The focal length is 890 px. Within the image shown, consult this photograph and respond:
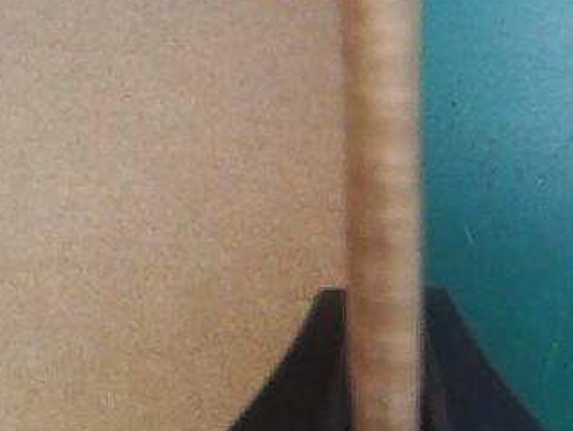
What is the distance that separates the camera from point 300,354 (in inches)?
3.99

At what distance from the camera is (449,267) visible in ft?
1.164

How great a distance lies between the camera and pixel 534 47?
34.9cm

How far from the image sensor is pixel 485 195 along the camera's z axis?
13.84 inches

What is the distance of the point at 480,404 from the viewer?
90 millimetres

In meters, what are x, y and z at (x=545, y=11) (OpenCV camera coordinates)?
(0.105, -0.083, 0.349)

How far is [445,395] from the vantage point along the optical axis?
0.091m

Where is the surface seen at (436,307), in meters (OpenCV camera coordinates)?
(0.019, 0.012, 0.112)

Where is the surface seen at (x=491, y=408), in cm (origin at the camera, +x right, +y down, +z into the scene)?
(2.0, 1.9, 8.9)

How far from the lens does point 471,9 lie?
0.363 metres

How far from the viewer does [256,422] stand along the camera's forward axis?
8.8 centimetres

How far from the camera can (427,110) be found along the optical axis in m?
0.367
